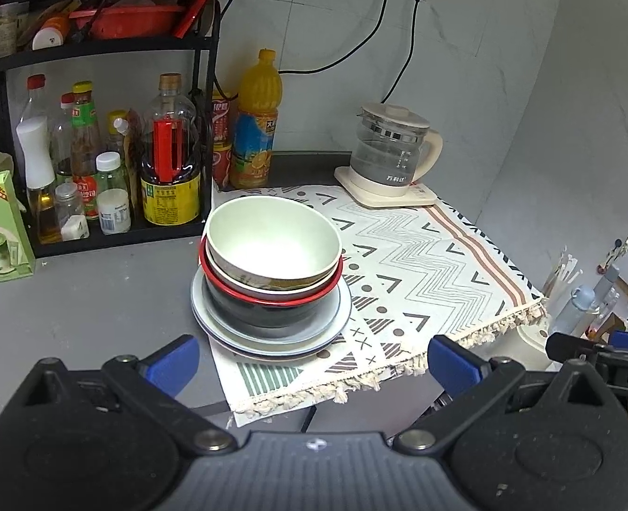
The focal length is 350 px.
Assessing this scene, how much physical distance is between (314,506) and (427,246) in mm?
651

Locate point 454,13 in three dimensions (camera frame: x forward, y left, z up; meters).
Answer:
(0.683, -0.361, 0.619)

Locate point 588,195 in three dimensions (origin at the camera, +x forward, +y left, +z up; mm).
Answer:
(892, -926, 200)

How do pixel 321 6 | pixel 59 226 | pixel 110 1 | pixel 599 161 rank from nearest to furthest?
pixel 110 1
pixel 59 226
pixel 321 6
pixel 599 161

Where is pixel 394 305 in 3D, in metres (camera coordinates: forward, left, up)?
(0.511, -0.120, -0.075)

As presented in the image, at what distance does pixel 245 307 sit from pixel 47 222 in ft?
1.212

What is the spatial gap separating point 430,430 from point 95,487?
65 mm

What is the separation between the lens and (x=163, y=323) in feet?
1.340

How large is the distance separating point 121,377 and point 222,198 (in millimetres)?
587

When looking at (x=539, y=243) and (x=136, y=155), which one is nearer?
(x=136, y=155)

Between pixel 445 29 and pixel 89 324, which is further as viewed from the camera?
pixel 445 29

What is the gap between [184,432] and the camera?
0.200 feet

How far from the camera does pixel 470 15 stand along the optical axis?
2.297 feet

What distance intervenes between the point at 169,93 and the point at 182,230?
217 millimetres

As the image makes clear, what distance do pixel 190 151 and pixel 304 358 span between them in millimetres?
339

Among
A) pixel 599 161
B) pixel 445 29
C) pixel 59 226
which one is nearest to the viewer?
pixel 59 226

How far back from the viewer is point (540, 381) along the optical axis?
0.080 metres

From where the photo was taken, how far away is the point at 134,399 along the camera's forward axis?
70 millimetres

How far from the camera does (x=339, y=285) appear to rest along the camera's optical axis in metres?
0.458

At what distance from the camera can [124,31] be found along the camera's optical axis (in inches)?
13.02

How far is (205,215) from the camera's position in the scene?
53.2cm

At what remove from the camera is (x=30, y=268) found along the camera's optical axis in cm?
39.5

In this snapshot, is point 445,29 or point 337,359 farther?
point 445,29
